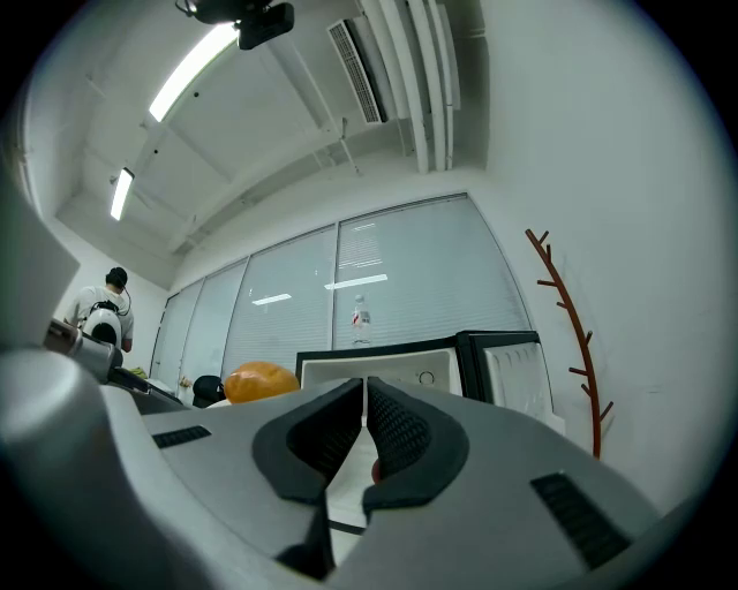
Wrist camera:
At which pixel can you see a bun, and how far away, in cm?
Answer: 258,383, 16 cm
